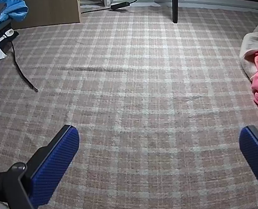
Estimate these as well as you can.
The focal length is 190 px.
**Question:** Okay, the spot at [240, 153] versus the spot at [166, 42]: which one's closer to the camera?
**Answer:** spot at [240, 153]

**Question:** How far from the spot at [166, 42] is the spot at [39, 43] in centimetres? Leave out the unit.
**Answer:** 38.3

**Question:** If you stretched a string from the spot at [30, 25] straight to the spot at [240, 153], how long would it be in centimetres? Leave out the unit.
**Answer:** 75.0

